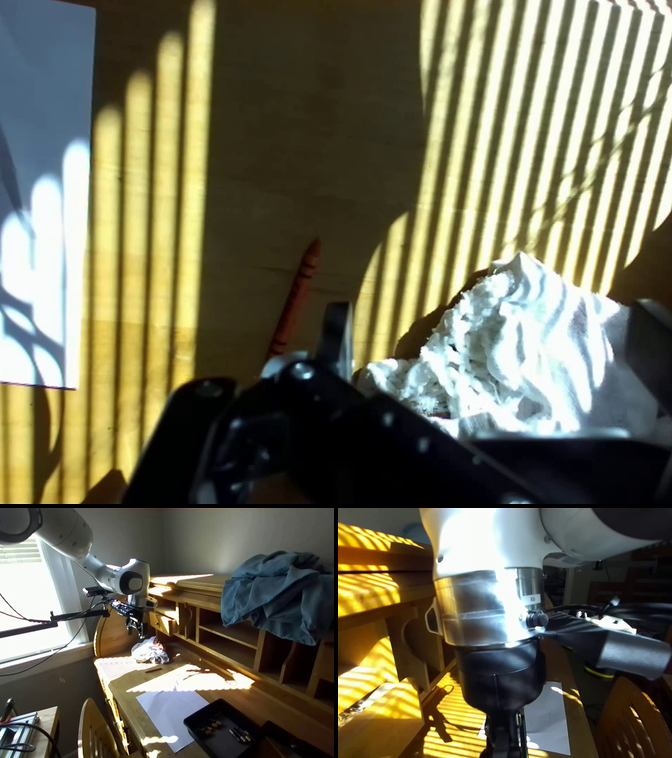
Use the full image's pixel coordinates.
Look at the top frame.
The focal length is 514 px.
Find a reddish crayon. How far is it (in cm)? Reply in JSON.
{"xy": [293, 300], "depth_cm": 31.5}
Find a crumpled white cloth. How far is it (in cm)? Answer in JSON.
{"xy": [533, 343], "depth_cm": 30.0}
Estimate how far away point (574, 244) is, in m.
0.341
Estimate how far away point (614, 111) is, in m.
0.326
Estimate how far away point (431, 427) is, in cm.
9.0
